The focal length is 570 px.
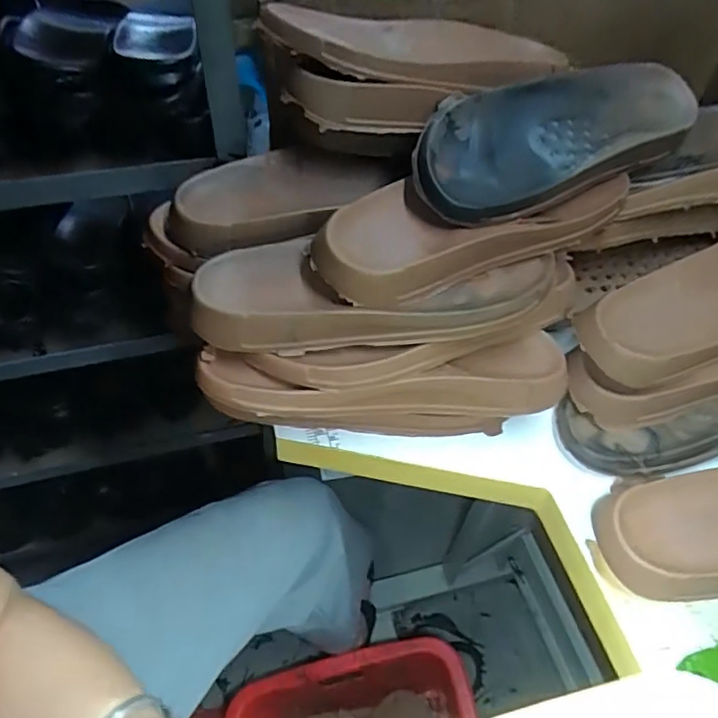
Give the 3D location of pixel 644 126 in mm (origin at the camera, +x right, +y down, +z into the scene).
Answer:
(242, -197, 483)

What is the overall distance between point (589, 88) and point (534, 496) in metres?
0.350

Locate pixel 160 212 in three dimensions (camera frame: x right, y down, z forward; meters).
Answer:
(-0.170, -0.125, 0.484)

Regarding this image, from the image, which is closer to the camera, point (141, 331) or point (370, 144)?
point (370, 144)

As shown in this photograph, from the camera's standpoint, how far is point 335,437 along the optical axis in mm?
476

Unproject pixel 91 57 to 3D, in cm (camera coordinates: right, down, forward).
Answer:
(-22.6, -25.5, 48.1)

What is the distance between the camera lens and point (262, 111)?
0.868 metres

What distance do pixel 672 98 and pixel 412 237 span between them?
0.966 ft

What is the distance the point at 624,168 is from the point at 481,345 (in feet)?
0.703

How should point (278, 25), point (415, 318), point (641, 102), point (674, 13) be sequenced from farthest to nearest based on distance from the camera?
1. point (674, 13)
2. point (641, 102)
3. point (278, 25)
4. point (415, 318)

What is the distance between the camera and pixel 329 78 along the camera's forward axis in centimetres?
44.2

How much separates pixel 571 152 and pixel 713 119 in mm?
258

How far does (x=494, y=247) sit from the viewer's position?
43.9 centimetres

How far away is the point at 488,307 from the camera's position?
420mm

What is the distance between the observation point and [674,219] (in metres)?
0.534

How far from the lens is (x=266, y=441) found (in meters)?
0.882

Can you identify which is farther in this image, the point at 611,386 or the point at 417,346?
the point at 611,386

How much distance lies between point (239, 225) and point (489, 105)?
0.224 metres

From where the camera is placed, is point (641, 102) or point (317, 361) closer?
point (317, 361)

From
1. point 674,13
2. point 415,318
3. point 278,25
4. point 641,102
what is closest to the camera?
point 415,318

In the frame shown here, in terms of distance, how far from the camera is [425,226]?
1.395 ft

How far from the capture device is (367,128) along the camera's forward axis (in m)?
0.466

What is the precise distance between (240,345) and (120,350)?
35.1 centimetres
